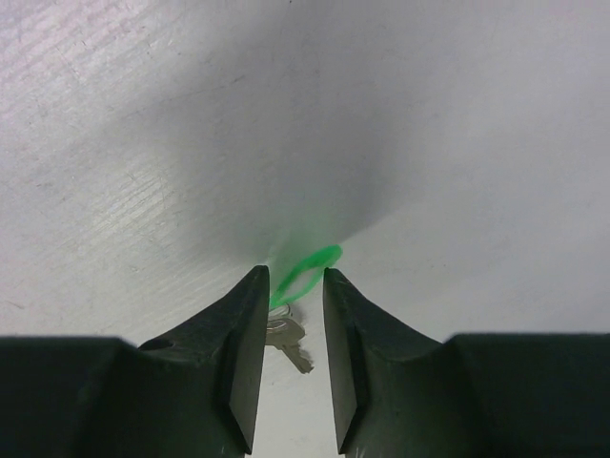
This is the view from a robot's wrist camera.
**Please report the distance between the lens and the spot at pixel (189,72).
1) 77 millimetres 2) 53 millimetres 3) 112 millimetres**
3

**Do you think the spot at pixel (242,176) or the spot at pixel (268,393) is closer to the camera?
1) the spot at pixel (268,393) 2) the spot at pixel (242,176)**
2

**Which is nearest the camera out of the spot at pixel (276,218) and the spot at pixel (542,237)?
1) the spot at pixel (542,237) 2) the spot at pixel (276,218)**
2

